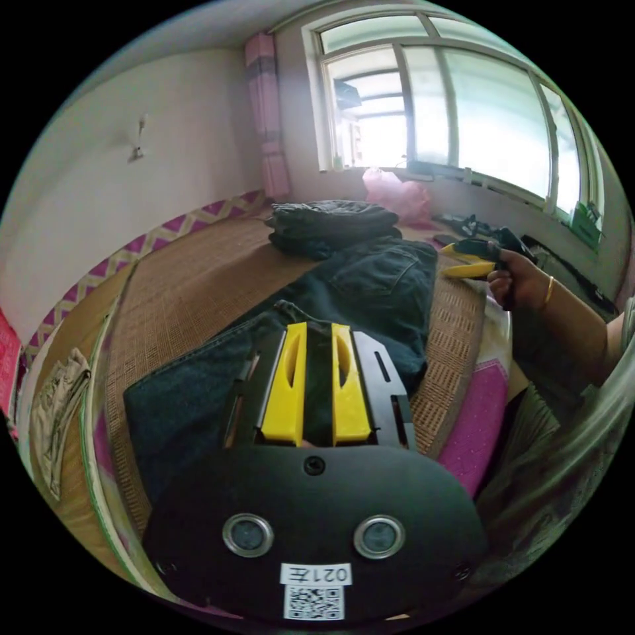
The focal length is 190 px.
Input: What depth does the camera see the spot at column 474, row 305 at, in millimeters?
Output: Roughly 303 mm.
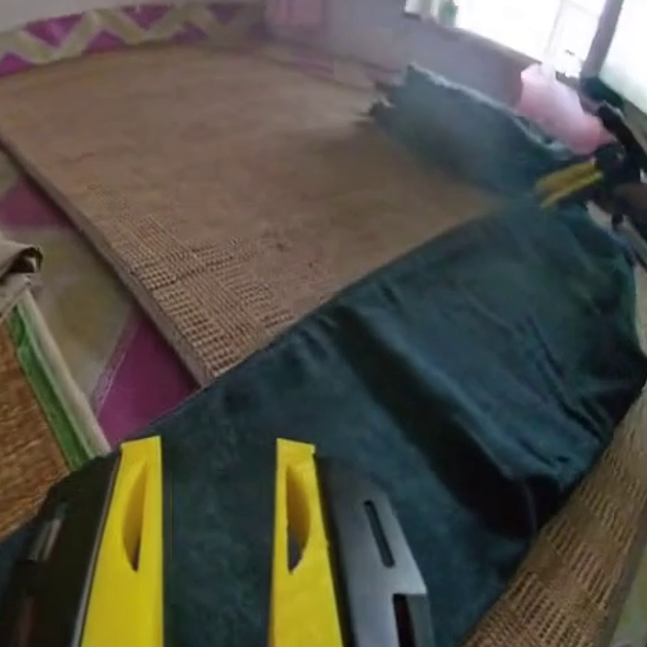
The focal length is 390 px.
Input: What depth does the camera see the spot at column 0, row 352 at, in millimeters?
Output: Roughly 223 mm.
